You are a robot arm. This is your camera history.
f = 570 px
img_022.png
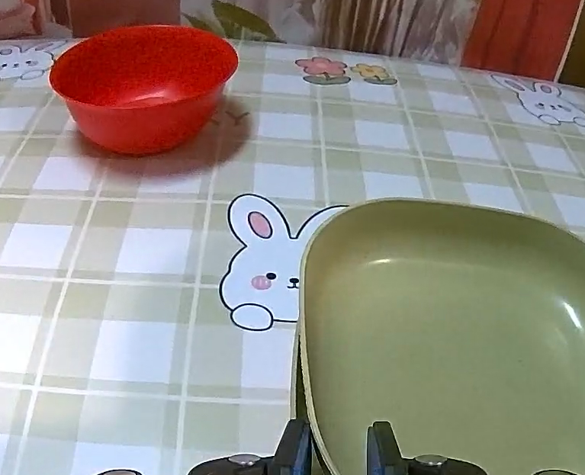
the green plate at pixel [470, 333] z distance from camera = 20.8 cm
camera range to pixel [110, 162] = 34.3 cm
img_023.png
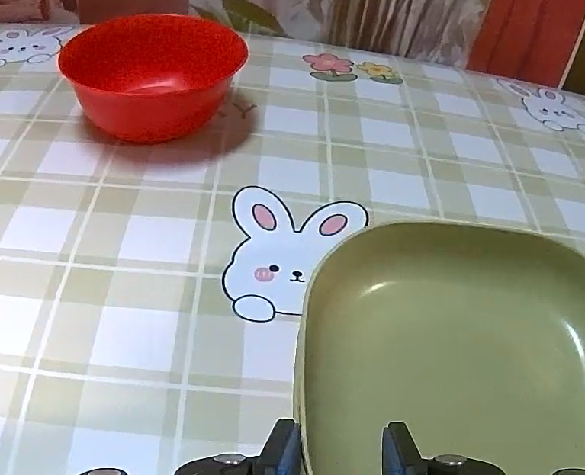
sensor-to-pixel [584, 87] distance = 56.3 cm
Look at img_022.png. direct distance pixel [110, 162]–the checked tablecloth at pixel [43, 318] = 12.2 cm
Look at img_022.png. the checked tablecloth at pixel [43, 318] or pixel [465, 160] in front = the checked tablecloth at pixel [43, 318]
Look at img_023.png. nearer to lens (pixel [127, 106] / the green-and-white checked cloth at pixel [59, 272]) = the green-and-white checked cloth at pixel [59, 272]
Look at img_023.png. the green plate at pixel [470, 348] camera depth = 21.1 cm
